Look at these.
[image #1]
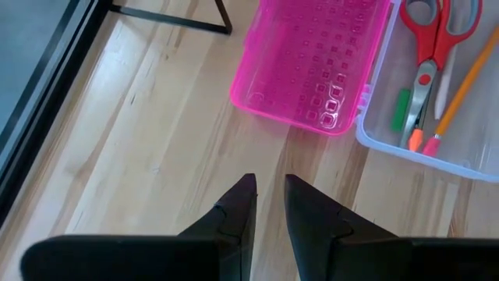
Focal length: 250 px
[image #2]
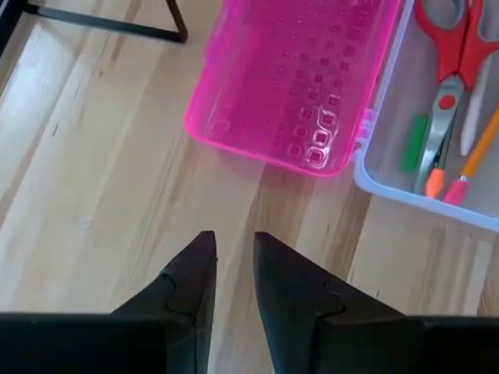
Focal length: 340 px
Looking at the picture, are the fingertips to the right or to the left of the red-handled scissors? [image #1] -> Left
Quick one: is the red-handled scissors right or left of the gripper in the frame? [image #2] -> Right
